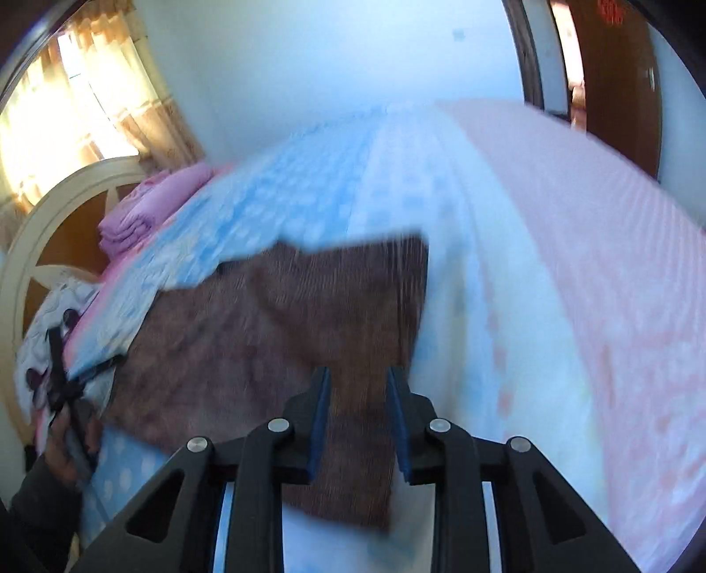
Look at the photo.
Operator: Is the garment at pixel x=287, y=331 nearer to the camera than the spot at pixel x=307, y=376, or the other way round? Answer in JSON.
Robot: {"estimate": "spot at pixel x=307, y=376"}
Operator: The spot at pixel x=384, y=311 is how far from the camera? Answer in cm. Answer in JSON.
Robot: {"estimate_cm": 21.5}
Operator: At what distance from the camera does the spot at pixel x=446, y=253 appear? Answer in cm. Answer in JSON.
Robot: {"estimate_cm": 25.0}
